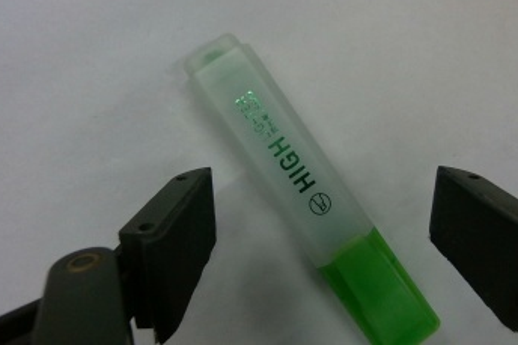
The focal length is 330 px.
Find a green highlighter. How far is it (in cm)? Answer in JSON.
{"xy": [350, 253], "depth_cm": 10.6}
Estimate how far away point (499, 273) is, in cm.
7.1
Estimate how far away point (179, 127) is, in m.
0.118
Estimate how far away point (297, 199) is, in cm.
10.6
